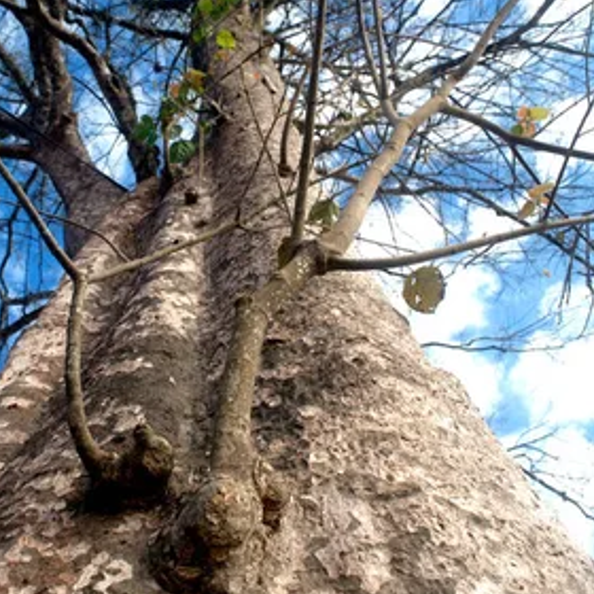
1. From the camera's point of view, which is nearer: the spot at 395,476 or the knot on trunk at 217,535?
Closer: the knot on trunk at 217,535
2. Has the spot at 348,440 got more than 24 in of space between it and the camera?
yes
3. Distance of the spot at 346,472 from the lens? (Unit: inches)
Looks like 35.3 in.
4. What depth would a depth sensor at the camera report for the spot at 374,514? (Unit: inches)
33.0 in from the camera.
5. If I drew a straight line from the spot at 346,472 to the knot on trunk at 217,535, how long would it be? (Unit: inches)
About 8.6 in apart.
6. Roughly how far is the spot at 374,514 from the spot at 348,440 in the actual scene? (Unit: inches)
Around 4.6 in.
